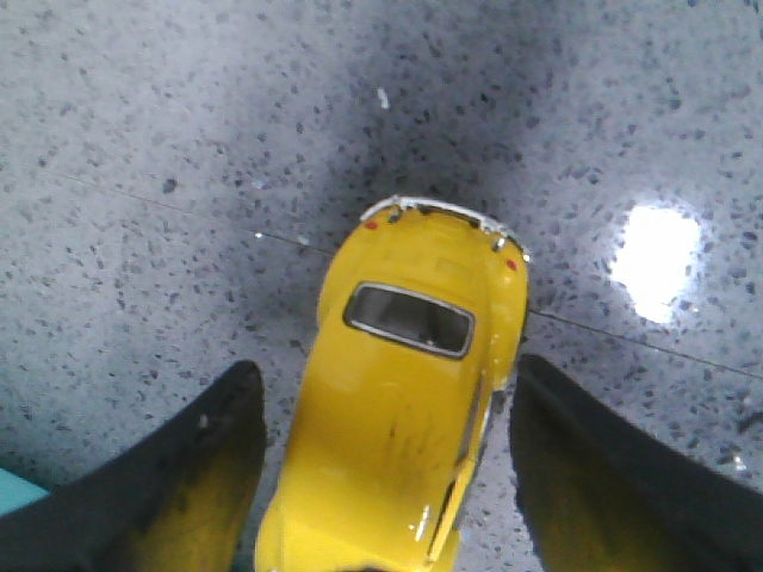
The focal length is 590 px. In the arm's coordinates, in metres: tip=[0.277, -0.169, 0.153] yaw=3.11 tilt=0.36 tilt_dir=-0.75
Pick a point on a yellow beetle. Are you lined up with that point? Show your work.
Yellow beetle: pixel (422, 306)
Where the gripper would land: (380, 429)
Gap right in the picture ≈ 0.006 m
Gap up in the picture ≈ 0.024 m
Picture right, in the arm's axes = (cos(yaw), sin(yaw)) = (cos(3.11), sin(3.11)) = (-1.000, 0.032)
Picture up, in the arm's axes = (-sin(yaw), cos(yaw)) = (-0.032, -1.000)
Move = gap right · picture right + gap up · picture up = 0.006 · (-1.000, 0.032) + 0.024 · (-0.032, -1.000) = (-0.007, -0.024) m
Target = tip + move = (0.277, -0.169) + (-0.007, -0.024) = (0.270, -0.193) m
Distance to move = √((-0.007)² + (-0.024)²) = 0.025 m
Lined up (within 0.02 m)? 0.025 ≥ 0.02, so no
